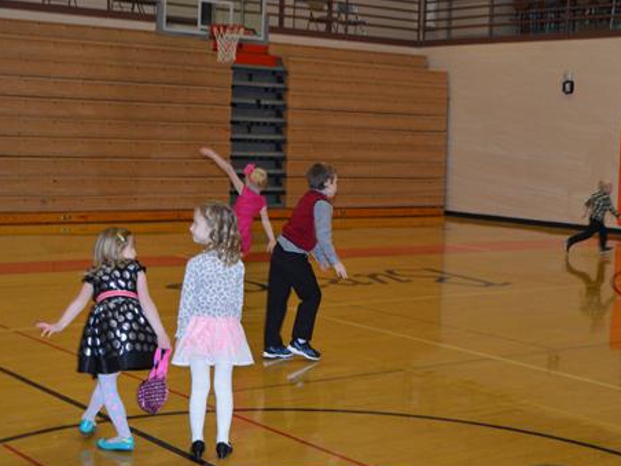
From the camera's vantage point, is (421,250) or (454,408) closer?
(454,408)

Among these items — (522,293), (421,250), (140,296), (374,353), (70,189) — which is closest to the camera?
(140,296)

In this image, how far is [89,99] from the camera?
21.6 m

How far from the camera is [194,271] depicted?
5.98 meters

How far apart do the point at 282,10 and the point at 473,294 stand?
13.7m

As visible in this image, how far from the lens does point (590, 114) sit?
23623 millimetres

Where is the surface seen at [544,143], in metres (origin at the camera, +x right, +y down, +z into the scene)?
(5.48, -2.09, 24.68)

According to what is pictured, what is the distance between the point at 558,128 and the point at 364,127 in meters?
4.58

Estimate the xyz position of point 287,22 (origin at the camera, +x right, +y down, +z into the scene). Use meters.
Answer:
(-0.60, -5.54, 28.00)

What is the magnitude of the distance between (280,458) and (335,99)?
63.6ft

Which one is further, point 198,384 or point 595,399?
point 595,399

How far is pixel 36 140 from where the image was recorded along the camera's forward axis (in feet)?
68.8

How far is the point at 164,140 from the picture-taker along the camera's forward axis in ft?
74.0

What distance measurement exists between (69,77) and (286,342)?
13.0 metres

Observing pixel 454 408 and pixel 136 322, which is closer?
pixel 136 322

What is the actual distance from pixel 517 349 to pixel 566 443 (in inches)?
122

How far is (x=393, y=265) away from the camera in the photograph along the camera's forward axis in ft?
51.9

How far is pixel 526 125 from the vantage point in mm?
25064

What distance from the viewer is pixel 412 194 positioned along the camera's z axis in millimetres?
26478

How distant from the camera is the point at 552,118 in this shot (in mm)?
24440

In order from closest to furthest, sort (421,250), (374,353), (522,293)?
1. (374,353)
2. (522,293)
3. (421,250)

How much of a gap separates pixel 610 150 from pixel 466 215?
15.3 feet

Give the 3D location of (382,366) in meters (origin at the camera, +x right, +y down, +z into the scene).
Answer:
(0.59, 1.10, 8.73)
